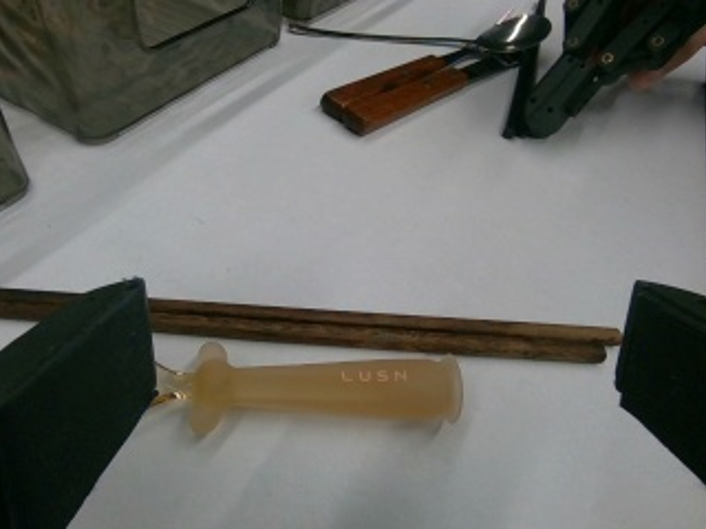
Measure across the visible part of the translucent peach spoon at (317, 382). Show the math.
Physical size ~ 8.7 cm
Edges: (170, 389), (459, 376)
Size in pixels = sqrt((459 - 170)**2 + (389 - 376)**2) = 289 px
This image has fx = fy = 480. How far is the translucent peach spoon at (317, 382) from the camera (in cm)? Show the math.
Distance = focal length * physical size / size in pixels = 480 * 8.7 / 289 = 14.4 cm
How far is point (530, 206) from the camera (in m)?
0.233
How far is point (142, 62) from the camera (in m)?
0.211
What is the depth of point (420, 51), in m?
0.323
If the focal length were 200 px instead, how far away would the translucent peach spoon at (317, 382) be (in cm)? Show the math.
Distance = focal length * physical size / size in pixels = 200 * 8.7 / 289 = 6.0 cm
